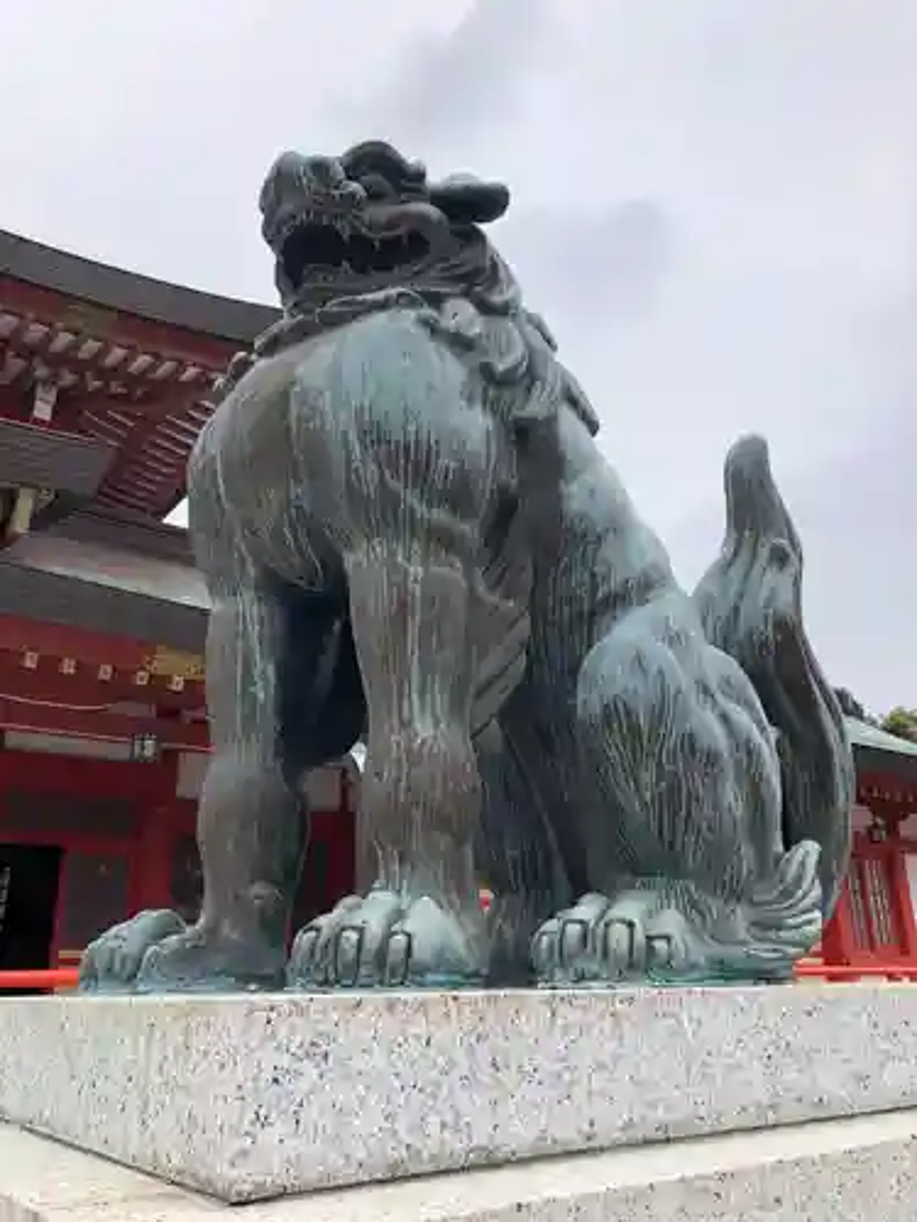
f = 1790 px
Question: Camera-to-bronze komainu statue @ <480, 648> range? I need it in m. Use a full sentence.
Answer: Seen from the camera, the bronze komainu statue @ <480, 648> lies at a depth of 3.18 m.

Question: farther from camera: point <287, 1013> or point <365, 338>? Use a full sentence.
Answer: In terms of distance to the camera, between point <287, 1013> and point <365, 338> the larger belongs to point <365, 338>.

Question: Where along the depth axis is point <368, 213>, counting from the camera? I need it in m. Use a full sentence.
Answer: The camera sees point <368, 213> at a depth of 3.26 m.

